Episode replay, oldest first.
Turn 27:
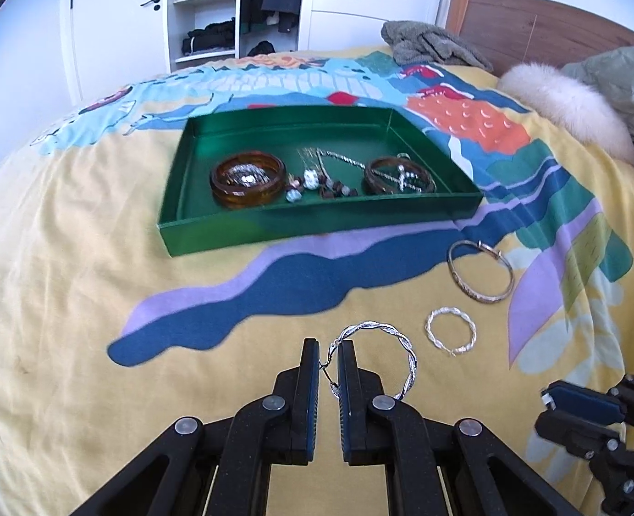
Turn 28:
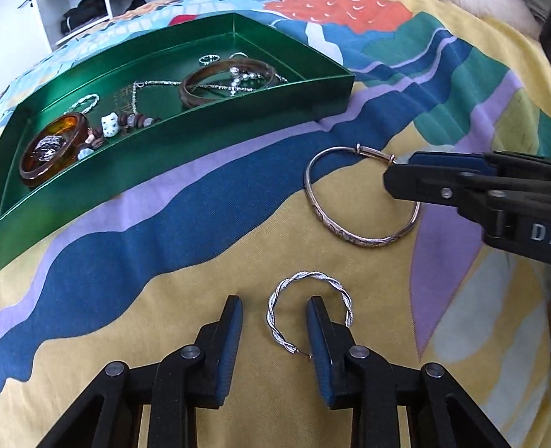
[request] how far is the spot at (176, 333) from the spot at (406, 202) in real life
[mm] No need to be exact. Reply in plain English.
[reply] In the real scene, the spot at (406, 202) and the spot at (176, 333) are separated by 136 millimeters, point to point.
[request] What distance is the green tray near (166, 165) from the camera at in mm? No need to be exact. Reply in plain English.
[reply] The camera's distance to the green tray near (166, 165) comes out to 135 millimeters.
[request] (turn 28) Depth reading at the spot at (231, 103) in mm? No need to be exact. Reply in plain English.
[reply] The distance from the camera to the spot at (231, 103) is 126 millimeters.
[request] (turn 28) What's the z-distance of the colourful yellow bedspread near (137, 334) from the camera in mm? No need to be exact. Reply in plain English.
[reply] The depth of the colourful yellow bedspread near (137, 334) is 93 millimeters.
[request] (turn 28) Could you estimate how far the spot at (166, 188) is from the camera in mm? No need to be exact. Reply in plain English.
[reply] In camera coordinates, the spot at (166, 188) has a depth of 133 millimeters.
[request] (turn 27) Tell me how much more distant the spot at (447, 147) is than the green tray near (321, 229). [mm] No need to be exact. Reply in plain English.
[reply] The camera's distance to the spot at (447, 147) is greater than its distance to the green tray near (321, 229) by 107 millimeters.
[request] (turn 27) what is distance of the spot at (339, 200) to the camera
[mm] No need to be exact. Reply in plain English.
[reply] Relative to the camera, the spot at (339, 200) sits at a depth of 214 millimeters.
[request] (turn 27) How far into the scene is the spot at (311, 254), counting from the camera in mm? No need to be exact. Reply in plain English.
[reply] The distance between the lens and the spot at (311, 254) is 218 millimeters.
